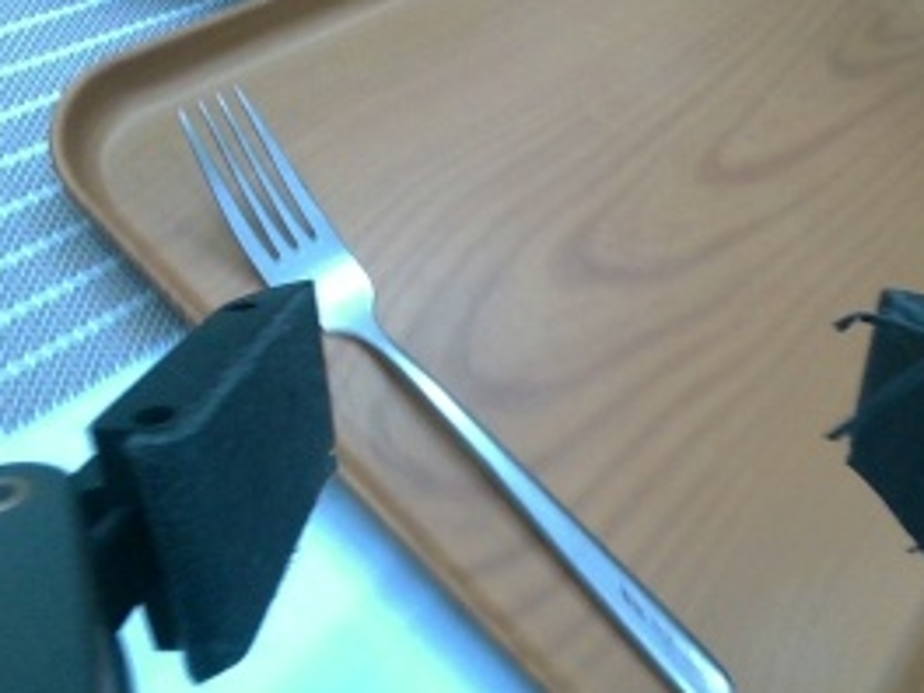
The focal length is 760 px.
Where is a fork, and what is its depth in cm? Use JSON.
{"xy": [281, 229], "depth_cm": 19.9}
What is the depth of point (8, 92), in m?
0.196
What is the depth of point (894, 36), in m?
0.335
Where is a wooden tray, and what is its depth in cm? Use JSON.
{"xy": [638, 173], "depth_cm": 25.0}
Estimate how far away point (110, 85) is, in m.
0.195
